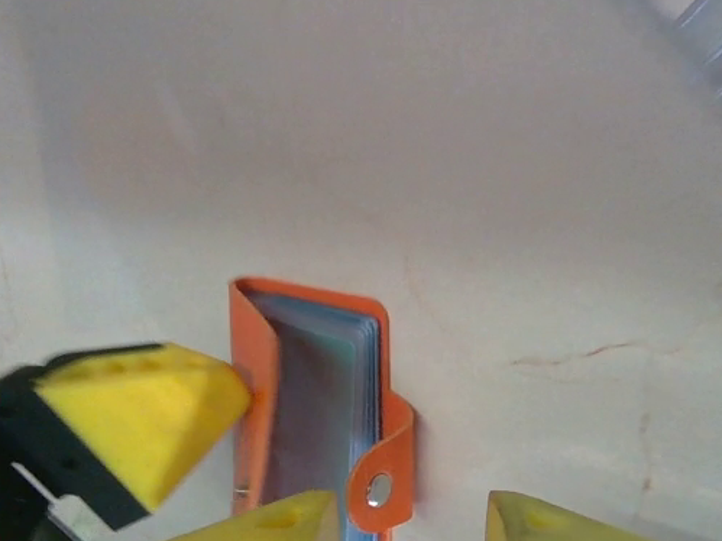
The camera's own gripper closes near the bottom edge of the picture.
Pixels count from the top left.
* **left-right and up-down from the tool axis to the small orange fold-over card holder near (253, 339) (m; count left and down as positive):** (+0.057, +0.029)
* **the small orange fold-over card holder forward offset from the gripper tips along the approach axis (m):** 0.112
